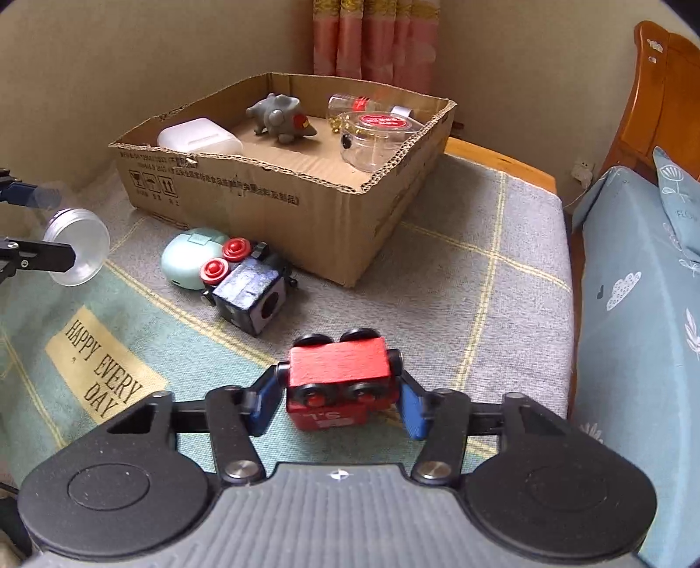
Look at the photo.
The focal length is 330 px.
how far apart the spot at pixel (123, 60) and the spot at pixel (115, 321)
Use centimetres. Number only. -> 38.8
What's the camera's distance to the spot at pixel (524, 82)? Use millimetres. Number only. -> 861
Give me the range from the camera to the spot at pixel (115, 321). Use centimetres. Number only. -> 19.5
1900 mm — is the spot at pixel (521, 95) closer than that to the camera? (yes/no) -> yes
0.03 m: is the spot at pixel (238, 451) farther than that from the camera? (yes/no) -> yes
